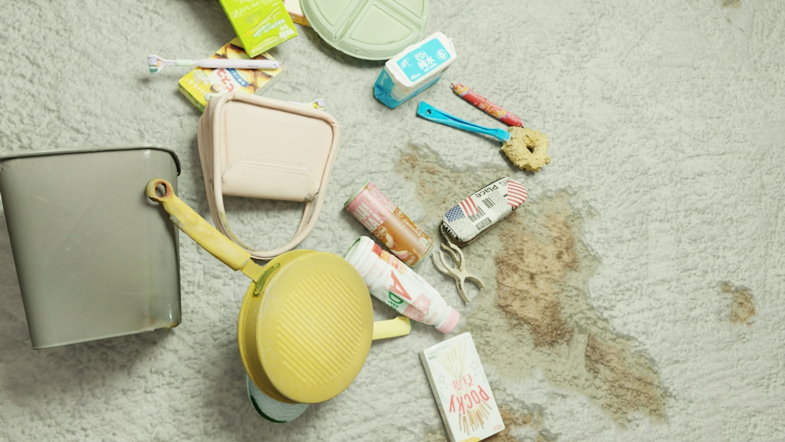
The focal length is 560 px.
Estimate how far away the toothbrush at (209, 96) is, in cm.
86.4
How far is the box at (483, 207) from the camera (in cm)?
92.6
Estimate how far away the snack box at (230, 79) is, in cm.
87.5
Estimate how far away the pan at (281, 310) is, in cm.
69.5
